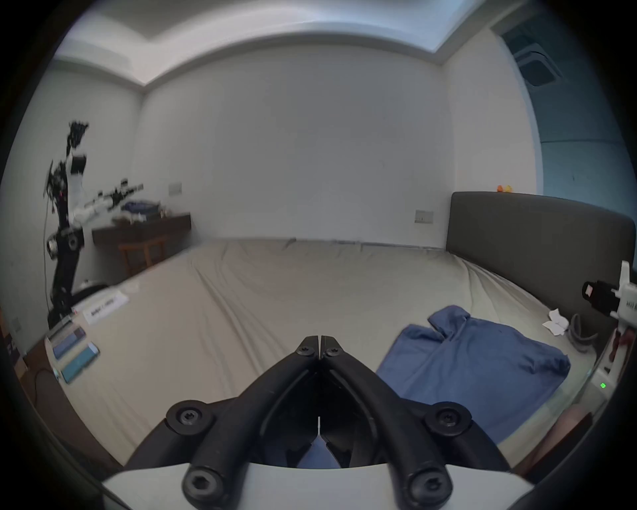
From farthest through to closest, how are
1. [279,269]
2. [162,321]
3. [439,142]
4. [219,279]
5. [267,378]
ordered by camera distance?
[439,142] > [279,269] > [219,279] > [162,321] > [267,378]

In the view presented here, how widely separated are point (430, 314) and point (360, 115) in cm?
142.1

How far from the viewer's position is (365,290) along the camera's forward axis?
2.240ft

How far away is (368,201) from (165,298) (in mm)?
1367

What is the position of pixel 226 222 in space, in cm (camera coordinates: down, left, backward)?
(-27.3, 76.5, -142.6)

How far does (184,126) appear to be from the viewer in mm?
1167

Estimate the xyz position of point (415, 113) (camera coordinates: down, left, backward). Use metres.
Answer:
(-1.164, -0.788, -1.125)

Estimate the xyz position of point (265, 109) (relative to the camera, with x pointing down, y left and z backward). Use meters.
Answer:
(-1.150, 0.422, -1.158)

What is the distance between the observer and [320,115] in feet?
3.853

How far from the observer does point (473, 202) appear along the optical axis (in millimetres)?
1009

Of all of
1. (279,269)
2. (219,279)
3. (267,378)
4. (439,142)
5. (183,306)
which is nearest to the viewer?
(267,378)

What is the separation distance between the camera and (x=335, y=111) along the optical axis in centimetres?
116.2

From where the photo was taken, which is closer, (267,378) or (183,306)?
(267,378)

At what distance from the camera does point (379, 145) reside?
4.031 feet

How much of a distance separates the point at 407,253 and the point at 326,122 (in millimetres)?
1130

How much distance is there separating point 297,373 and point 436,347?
1.523ft

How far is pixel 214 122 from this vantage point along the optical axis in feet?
3.850

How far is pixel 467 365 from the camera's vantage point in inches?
11.85

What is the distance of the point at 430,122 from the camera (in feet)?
3.722

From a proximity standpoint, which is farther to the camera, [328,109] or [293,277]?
[328,109]

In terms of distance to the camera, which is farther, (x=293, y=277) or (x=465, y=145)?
(x=465, y=145)

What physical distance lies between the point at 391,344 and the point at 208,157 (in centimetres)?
173.9

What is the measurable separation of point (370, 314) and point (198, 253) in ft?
3.463
